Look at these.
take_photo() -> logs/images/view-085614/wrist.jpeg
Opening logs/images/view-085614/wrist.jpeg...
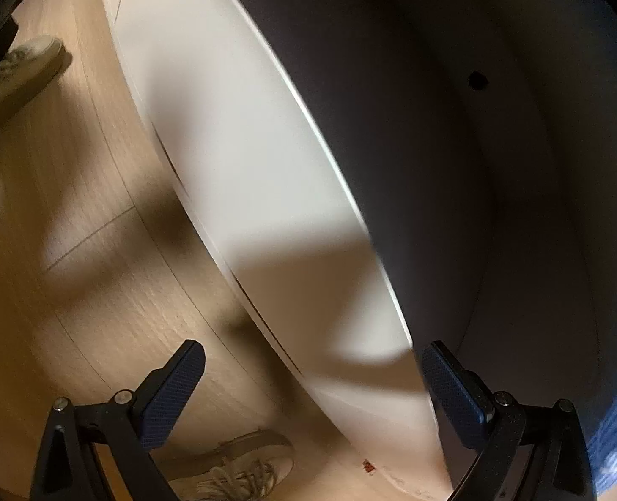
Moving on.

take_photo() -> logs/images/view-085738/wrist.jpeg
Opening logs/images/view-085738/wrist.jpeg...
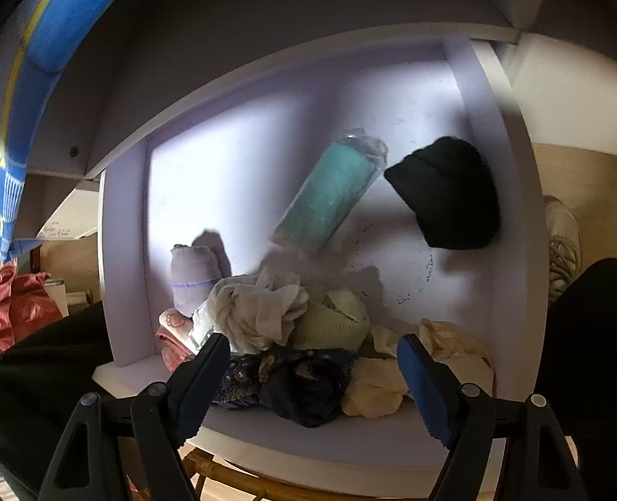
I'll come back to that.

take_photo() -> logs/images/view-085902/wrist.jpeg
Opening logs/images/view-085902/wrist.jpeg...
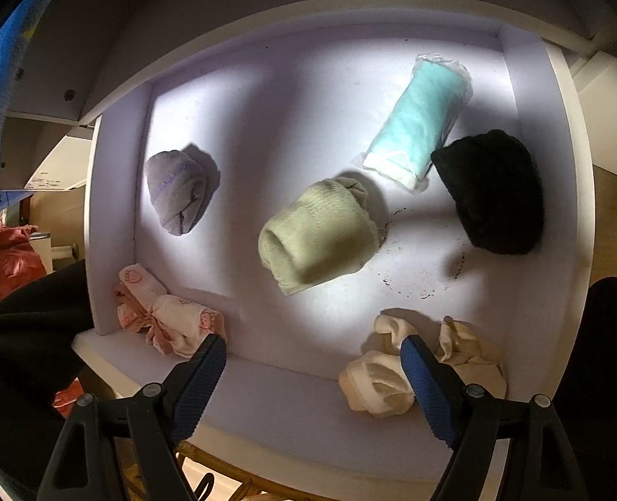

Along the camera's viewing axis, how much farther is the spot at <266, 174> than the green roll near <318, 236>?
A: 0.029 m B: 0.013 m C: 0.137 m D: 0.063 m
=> D
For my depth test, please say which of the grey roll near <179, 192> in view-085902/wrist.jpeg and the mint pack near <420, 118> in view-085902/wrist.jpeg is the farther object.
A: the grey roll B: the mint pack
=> A
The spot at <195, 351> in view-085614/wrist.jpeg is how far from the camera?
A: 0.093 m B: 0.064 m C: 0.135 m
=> A
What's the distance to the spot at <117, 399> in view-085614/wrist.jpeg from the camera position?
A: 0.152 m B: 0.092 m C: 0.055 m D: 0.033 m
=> C
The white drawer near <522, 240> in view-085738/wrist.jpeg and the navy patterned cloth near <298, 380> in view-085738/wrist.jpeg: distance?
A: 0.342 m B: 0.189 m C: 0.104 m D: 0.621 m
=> B
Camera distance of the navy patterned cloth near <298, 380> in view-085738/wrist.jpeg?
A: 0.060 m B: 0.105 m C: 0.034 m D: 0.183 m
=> D
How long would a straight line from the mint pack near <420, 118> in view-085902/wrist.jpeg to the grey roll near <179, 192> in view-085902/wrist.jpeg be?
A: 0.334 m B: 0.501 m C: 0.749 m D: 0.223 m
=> D
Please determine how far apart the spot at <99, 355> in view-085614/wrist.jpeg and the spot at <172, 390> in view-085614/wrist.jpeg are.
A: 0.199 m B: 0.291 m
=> B
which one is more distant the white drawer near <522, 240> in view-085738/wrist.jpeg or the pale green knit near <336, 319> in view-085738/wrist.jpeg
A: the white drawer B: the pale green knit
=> B
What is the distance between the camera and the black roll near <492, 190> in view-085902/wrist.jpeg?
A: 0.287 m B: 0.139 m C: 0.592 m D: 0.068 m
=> B
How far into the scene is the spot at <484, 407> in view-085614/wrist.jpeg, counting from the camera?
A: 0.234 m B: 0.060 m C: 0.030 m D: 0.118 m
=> B
